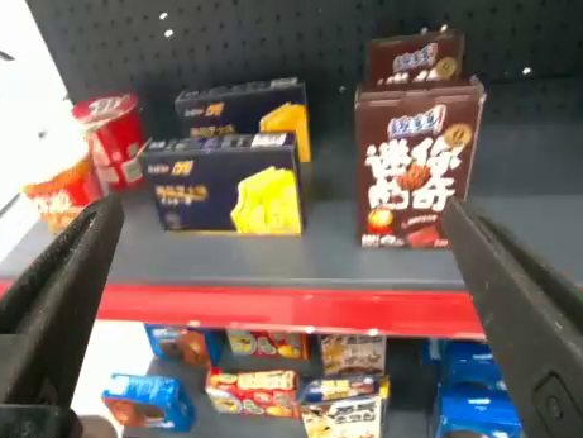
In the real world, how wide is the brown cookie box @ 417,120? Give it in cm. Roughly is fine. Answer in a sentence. It's about 9 cm across.
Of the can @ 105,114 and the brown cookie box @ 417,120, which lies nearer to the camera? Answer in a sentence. The brown cookie box is nearer.
